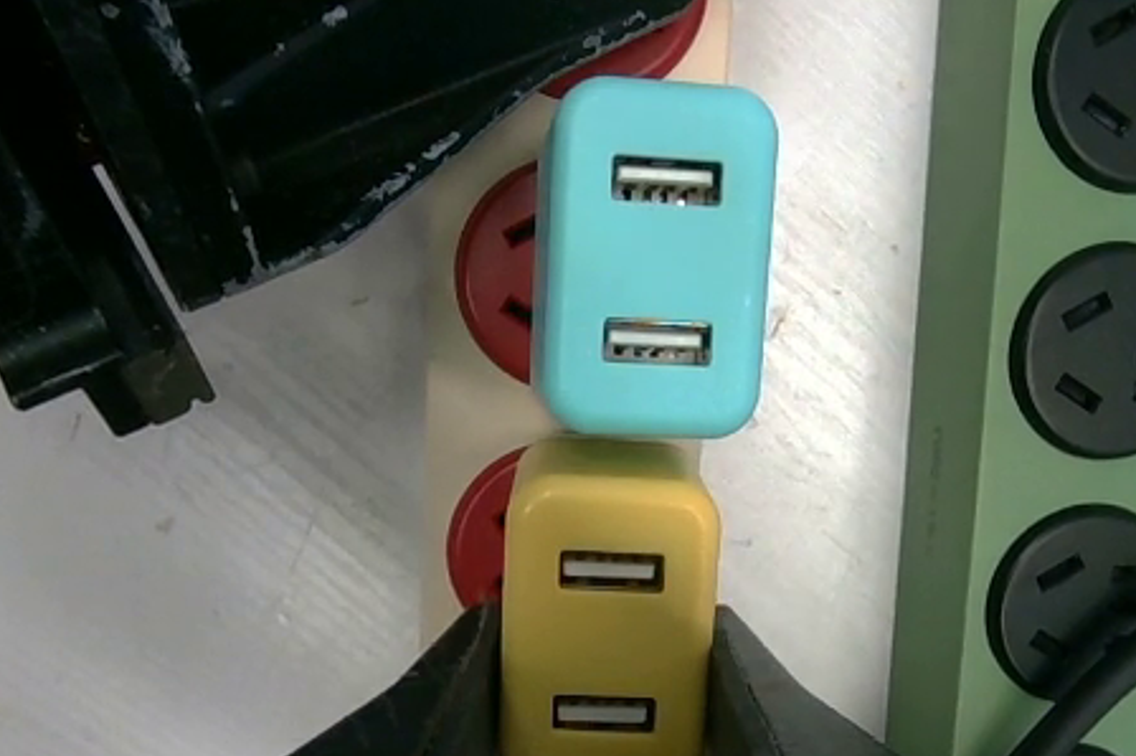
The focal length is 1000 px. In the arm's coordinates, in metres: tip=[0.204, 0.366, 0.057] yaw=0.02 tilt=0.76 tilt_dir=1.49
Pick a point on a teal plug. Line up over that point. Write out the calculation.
Teal plug: pixel (660, 166)
Where the gripper would land: (601, 630)
Error right in the picture: about 0.003 m
Error up in the picture: about 0.061 m
Picture right, in the arm's axes = (cos(yaw), sin(yaw)) = (cos(0.02), sin(0.02)) = (1.000, 0.020)
Picture up, in the arm's axes = (-sin(yaw), cos(yaw)) = (-0.020, 1.000)
Move = error right * picture right + error up * picture up = 0.003 * (1.000, 0.020) + 0.061 * (-0.020, 1.000) = (0.002, 0.061) m
Goal = tip + move = (0.204, 0.366) + (0.002, 0.061) = (0.206, 0.427) m
Length of the move = sqrt(0.002^2 + 0.061^2) = 0.061 m
Already lined up (within 0.02 m)? 0.061 >= 0.02, so no
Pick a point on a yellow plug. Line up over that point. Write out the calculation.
Yellow plug: pixel (609, 518)
Where the gripper would land: (601, 630)
Error right in the picture: about -0.002 m
Error up in the picture: about 0.021 m
Picture right, in the arm's axes = (cos(yaw), sin(yaw)) = (cos(0.02), sin(0.02)) = (1.000, 0.020)
Picture up, in the arm's axes = (-sin(yaw), cos(yaw)) = (-0.020, 1.000)
Move = error right * picture right + error up * picture up = -0.002 * (1.000, 0.020) + 0.021 * (-0.020, 1.000) = (-0.002, 0.021) m
Goal = tip + move = (0.204, 0.366) + (-0.002, 0.021) = (0.202, 0.387) m
Length of the move = sqrt((-0.002)^2 + 0.021^2) = 0.021 m
Already lined up (within 0.02 m)? 0.021 >= 0.02, so no
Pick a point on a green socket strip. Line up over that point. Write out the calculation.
Green socket strip: pixel (1094, 90)
Where the gripper would land: (601, 630)
Error right in the picture: about 0.081 m
Error up in the picture: about 0.084 m
Picture right, in the arm's axes = (cos(yaw), sin(yaw)) = (cos(0.02), sin(0.02)) = (1.000, 0.020)
Picture up, in the arm's axes = (-sin(yaw), cos(yaw)) = (-0.020, 1.000)
Move = error right * picture right + error up * picture up = 0.081 * (1.000, 0.020) + 0.084 * (-0.020, 1.000) = (0.079, 0.086) m
Goal = tip + move = (0.204, 0.366) + (0.079, 0.086) = (0.283, 0.452) m
Length of the move = sqrt(0.079^2 + 0.086^2) = 0.117 m
Already lined up (within 0.02 m)? 0.117 >= 0.02, so no
